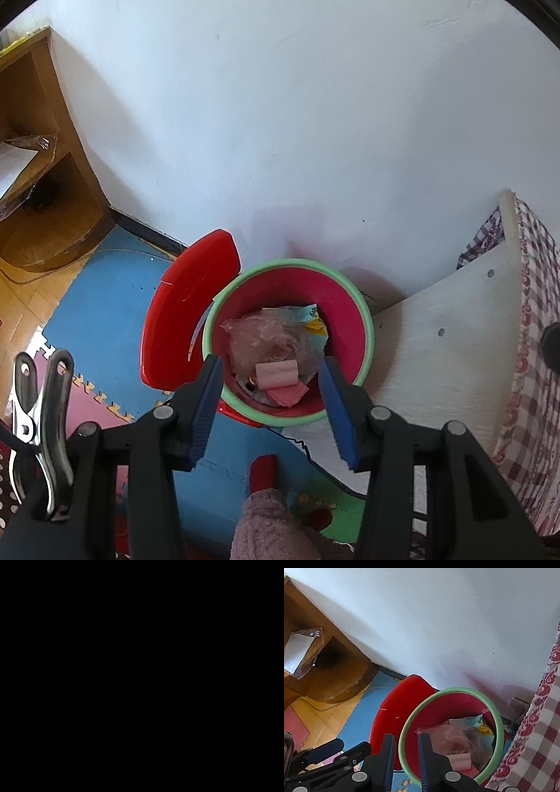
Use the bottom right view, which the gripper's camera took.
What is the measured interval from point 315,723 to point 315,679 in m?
0.314

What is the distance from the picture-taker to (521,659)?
36.1 cm

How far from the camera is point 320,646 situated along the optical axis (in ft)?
2.625

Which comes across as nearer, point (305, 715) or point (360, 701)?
point (360, 701)

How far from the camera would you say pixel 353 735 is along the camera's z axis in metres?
1.078

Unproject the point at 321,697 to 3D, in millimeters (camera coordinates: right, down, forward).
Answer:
(-650, 105, 1149)

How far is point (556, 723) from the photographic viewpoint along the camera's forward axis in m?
0.129

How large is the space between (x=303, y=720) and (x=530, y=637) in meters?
1.509

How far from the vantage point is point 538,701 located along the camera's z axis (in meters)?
0.147

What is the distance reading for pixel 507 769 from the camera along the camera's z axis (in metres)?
0.131

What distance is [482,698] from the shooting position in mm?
412

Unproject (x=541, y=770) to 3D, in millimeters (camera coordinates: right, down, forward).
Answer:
(93, 67, 118)

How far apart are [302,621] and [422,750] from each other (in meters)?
0.990

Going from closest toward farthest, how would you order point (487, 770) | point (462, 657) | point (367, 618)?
point (487, 770) < point (462, 657) < point (367, 618)

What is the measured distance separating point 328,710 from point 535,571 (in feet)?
4.396

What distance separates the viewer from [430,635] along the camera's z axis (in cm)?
48.4

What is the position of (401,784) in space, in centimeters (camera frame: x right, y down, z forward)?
(-9.4, 51.8, 86.3)

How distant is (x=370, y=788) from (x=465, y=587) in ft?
0.964

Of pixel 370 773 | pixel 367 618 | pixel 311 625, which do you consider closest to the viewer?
pixel 370 773

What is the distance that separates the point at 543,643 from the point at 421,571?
23.6 centimetres

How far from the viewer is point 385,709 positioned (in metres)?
0.515

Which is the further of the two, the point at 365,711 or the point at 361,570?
the point at 365,711

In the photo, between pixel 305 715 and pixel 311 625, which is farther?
pixel 305 715
